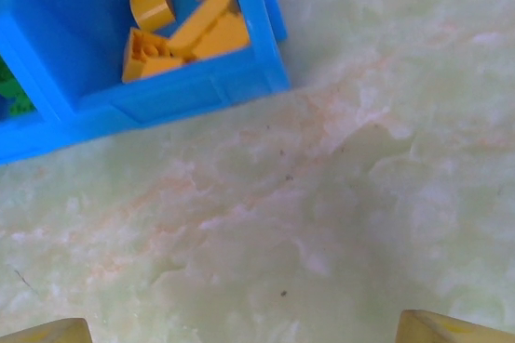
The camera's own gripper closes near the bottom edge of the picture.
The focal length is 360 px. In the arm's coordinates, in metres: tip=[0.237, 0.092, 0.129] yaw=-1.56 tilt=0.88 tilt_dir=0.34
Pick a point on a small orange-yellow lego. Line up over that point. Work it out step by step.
Small orange-yellow lego: pixel (152, 10)
Going straight down, the gripper lands at: (324, 331)
Gap right in the image ≈ -0.113 m
Gap up in the image ≈ 0.256 m
Image right, in the arm's axes = (cos(yaw), sin(yaw)) = (cos(-1.56), sin(-1.56)) = (0.011, -1.000)
Image up, in the arm's axes = (-sin(yaw), cos(yaw)) = (1.000, 0.011)
Move = gap right × image right + gap up × image up = -0.113 × (0.011, -1.000) + 0.256 × (1.000, 0.011) = (0.255, 0.116) m
Target = tip + move = (0.237, 0.092) + (0.255, 0.116) = (0.492, 0.208) m
Distance to move = √(0.255² + 0.116²) = 0.280 m
Lined up to begin with (within 0.02 m)? 0.280 ≥ 0.02, so no
